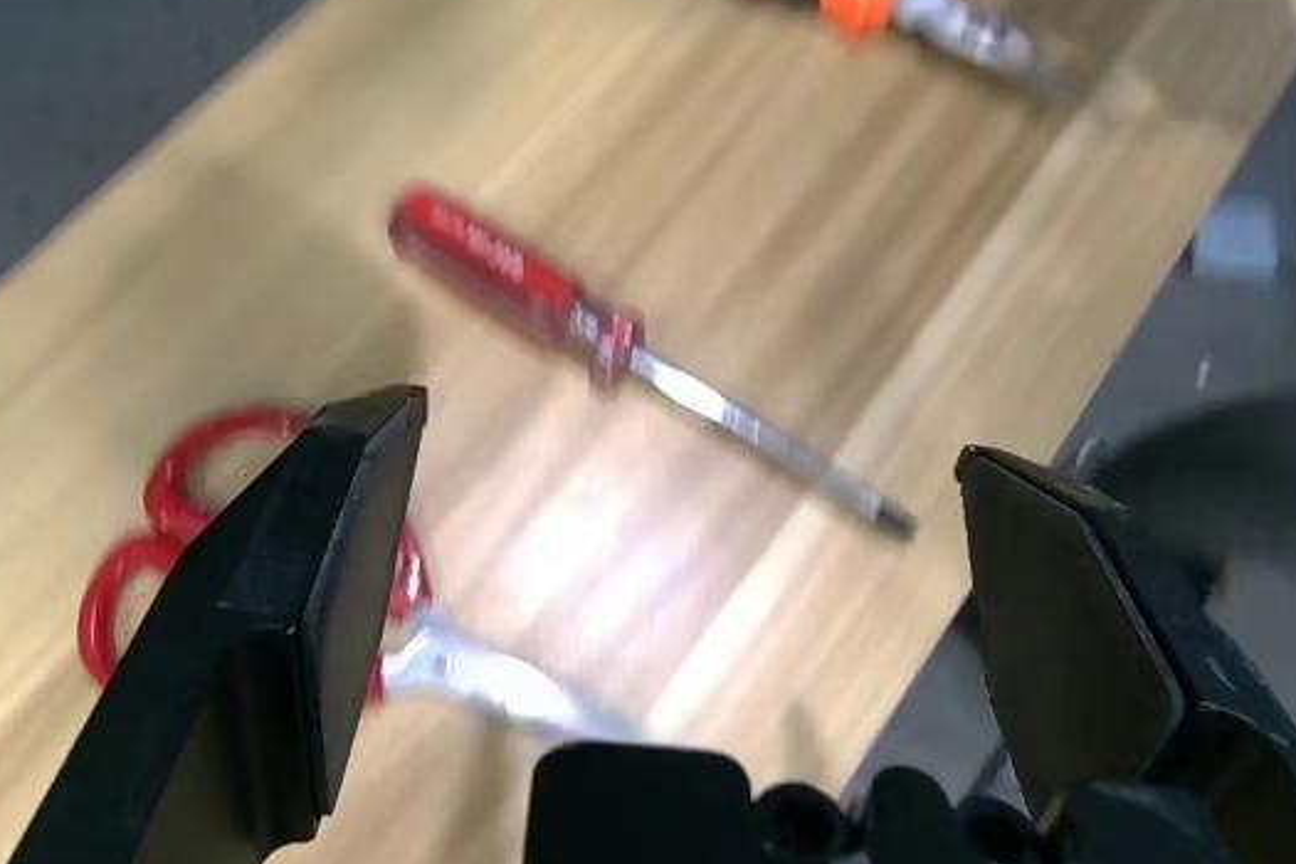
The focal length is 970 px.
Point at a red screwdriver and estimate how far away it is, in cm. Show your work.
Position in the image: (435, 230)
Edge pixels: (396, 203), (900, 537)
Span in the image = √((900 - 396)² + (537 - 203)²) = 605 px
Actual span ≈ 18.1 cm
Distance = focal length · actual span / span in the image = 970 · 18.1 / 605 = 29.0 cm
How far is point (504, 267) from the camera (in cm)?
28.9
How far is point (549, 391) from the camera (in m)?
0.30
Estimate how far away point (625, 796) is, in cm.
6.1
